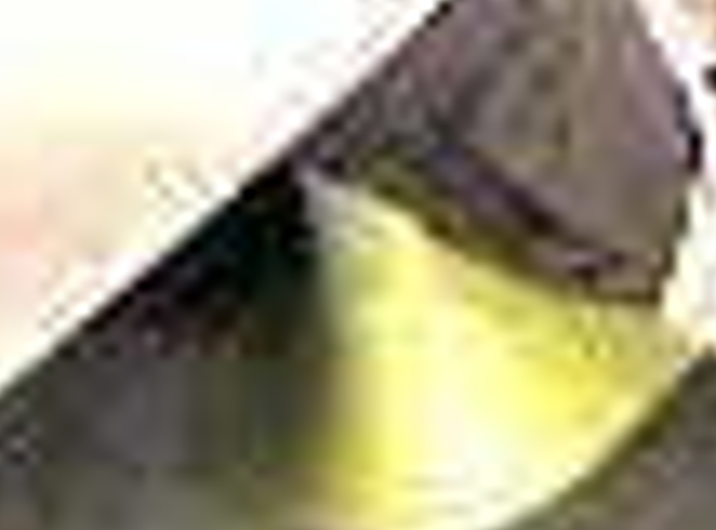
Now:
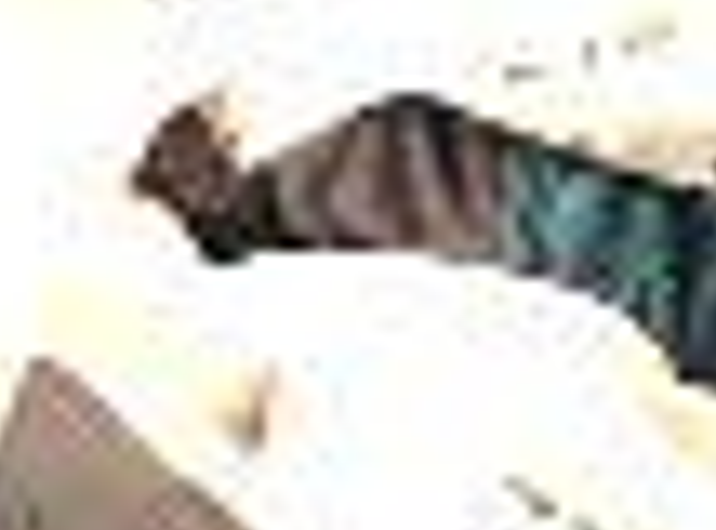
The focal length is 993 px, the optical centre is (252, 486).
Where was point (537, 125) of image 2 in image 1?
out of view
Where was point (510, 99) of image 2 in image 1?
out of view
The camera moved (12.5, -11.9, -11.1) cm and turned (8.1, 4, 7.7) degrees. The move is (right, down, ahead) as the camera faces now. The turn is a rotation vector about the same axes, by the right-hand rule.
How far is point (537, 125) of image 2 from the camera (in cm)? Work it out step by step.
Match in image 1: out of view, so can't triangulate
Depth by eye ≈ 56.4 cm
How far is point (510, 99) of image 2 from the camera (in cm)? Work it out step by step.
Match in image 1: out of view, so can't triangulate
Depth by eye ≈ 55.3 cm
